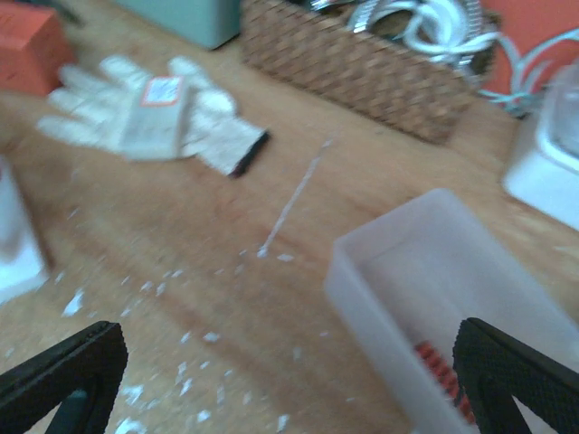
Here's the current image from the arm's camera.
**Where's the small translucent box located at (422, 268) relative to the claw, left or right?**
right

**hmm, the white glove located at (215, 136)... left of my hand or right?**
left

**so is the red coil spring located at (447, 377) left of the tool tip or what**
no

**Please estimate how far the white glove located at (215, 136) lies ahead of the gripper tips along its pointing axis.**
268 millimetres

